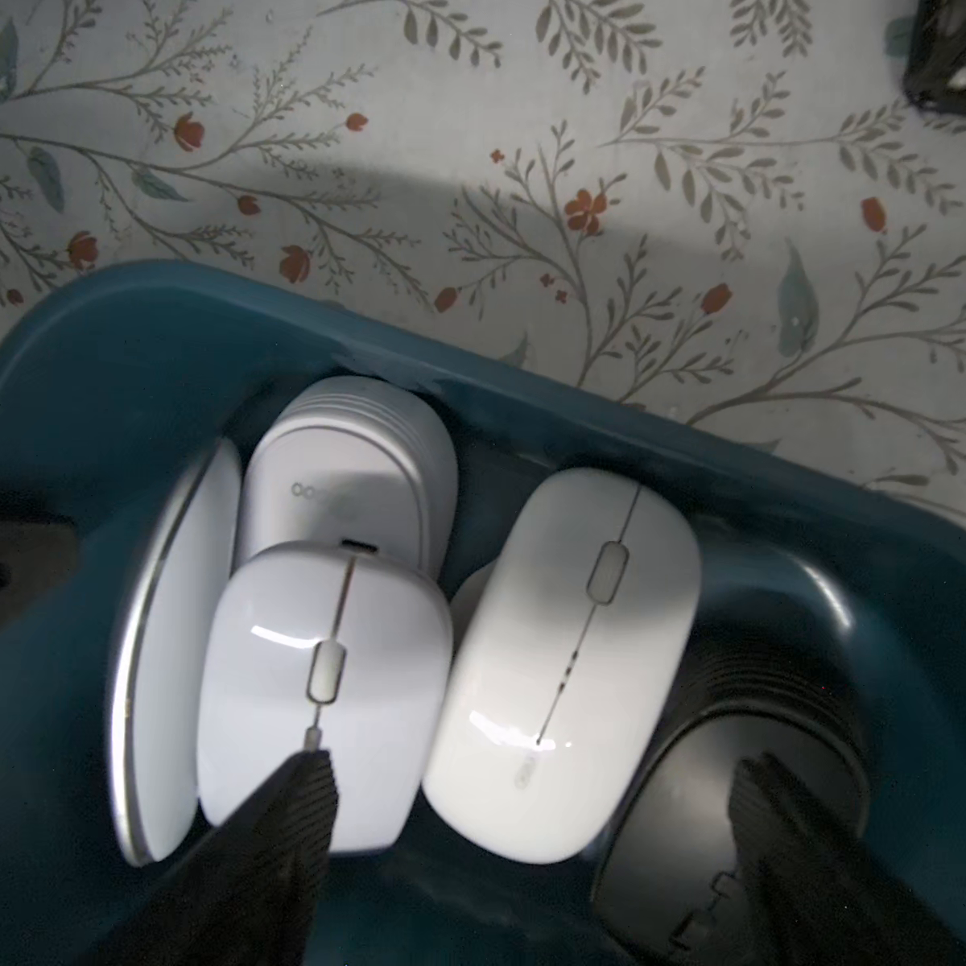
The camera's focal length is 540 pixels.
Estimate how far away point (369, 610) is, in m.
0.13
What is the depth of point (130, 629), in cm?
13.3
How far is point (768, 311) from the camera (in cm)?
16.5
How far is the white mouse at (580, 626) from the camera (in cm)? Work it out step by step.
Real size: about 9.9 cm
Endpoints: (494, 852), (635, 483)
Size in the image = sqrt((635 - 494)^2 + (852 - 483)^2) = 395 px
Depth = focal length * real size / size in the image = 540 * 9.9 / 395 = 13.5 cm
